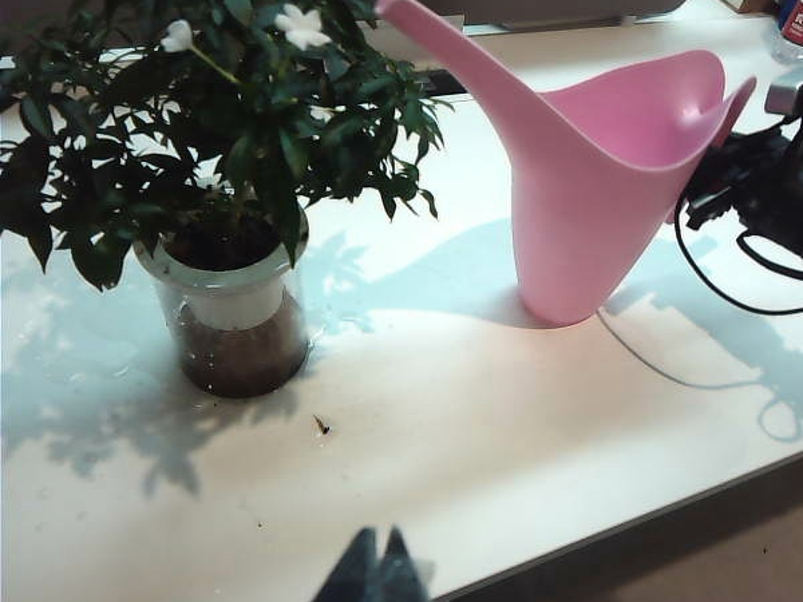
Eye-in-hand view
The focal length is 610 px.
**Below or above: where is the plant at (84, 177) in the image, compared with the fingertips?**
Above.

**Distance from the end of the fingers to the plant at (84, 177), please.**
29.6 centimetres.

